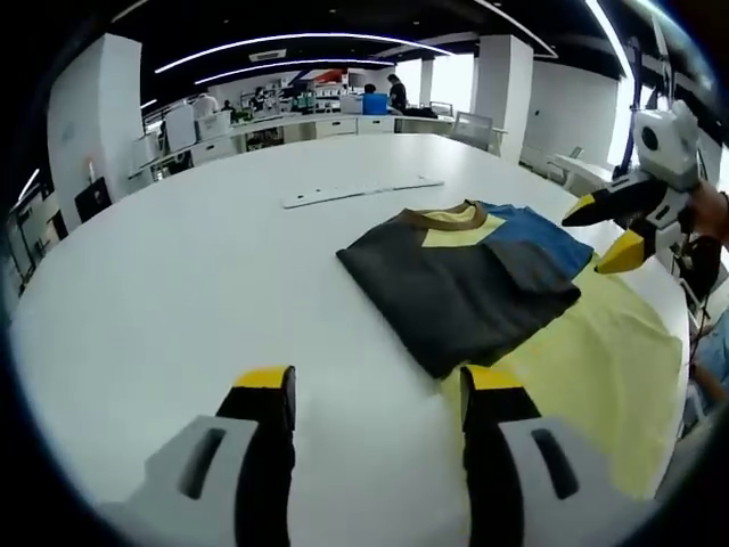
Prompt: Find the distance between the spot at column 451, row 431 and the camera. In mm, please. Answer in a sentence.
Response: From the lens, the spot at column 451, row 431 is about 117 mm away.

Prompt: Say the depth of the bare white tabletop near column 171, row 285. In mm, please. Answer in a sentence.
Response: In camera coordinates, the bare white tabletop near column 171, row 285 has a depth of 205 mm.

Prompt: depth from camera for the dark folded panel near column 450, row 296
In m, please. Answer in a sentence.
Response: The distance between the lens and the dark folded panel near column 450, row 296 is 0.193 m.

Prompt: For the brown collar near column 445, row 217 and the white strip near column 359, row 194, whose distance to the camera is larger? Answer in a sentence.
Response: Of the two, the brown collar near column 445, row 217 and the white strip near column 359, row 194, the farther is the white strip.

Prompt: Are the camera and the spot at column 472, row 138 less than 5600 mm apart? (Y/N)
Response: Y.

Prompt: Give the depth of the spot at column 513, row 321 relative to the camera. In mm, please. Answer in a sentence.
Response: The range from the camera to the spot at column 513, row 321 is 171 mm.

